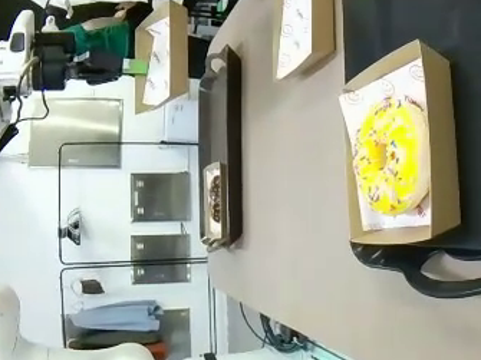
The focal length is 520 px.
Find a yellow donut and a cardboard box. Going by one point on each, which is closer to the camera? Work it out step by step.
Yellow donut: at (394, 139), depth ≈ 39.6 cm
Cardboard box: at (167, 75), depth ≈ 66.0 cm
Comparison: 39.6 < 66.0
Closer to the camera: yellow donut
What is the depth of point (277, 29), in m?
0.701
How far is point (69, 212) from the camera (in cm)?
411.3
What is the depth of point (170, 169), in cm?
443.8
